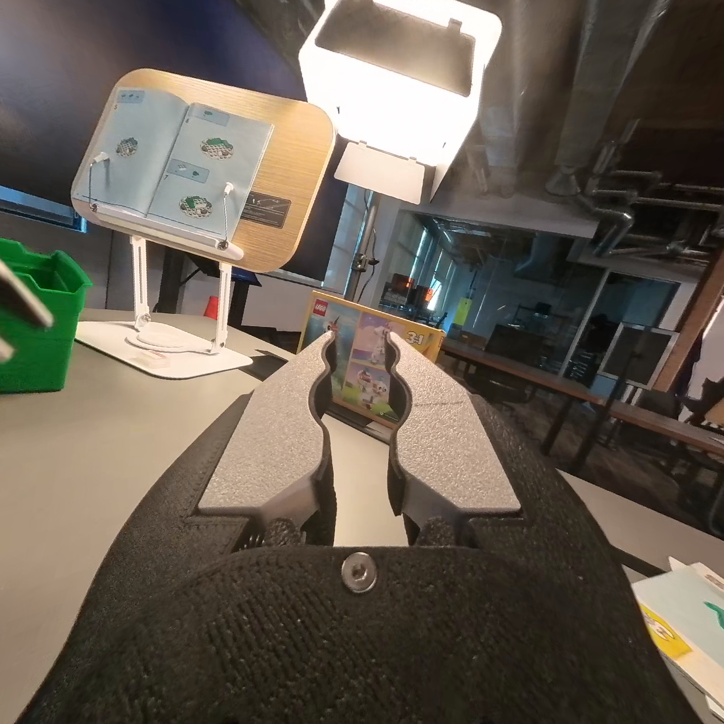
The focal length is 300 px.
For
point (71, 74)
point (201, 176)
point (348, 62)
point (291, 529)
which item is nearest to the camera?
point (291, 529)

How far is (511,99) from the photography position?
101.19 inches

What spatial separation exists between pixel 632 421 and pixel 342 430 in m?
1.996

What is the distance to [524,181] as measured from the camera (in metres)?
4.220

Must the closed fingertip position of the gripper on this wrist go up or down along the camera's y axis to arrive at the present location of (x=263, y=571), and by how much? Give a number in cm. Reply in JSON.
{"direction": "down", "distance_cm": 4.8}

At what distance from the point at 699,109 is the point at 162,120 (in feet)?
13.857

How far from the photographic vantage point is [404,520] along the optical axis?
0.785 ft

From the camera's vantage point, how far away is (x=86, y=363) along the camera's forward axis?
33.7 cm

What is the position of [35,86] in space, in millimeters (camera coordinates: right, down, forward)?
(-956, -807, 889)

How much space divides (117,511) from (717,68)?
160.60 inches

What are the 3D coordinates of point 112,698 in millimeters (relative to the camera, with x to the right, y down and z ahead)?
(-32, 43, 38)

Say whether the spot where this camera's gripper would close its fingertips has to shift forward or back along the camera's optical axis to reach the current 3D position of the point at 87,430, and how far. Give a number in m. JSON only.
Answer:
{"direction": "forward", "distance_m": 0.084}

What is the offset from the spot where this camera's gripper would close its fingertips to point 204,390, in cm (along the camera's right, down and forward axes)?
(-18.4, 4.7, 20.2)

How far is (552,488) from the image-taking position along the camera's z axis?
6.7 centimetres

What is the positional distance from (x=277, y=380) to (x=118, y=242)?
301.4 cm

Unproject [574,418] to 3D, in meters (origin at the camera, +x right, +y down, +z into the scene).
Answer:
(3.042, 0.808, 4.356)

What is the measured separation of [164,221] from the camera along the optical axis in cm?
40.1

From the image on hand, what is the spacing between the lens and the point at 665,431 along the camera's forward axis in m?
1.602

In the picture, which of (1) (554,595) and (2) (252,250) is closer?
(1) (554,595)

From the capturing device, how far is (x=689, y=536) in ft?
1.162

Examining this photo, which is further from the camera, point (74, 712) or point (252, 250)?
point (252, 250)

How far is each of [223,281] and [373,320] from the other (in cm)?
22.0

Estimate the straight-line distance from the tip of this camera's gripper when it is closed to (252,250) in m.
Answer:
0.304

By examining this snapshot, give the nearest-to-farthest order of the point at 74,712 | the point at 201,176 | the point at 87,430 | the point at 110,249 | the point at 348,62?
1. the point at 74,712
2. the point at 87,430
3. the point at 348,62
4. the point at 201,176
5. the point at 110,249

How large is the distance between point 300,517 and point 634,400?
516.5 centimetres

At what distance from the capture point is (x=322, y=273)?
88.57 inches

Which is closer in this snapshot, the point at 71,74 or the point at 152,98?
the point at 152,98
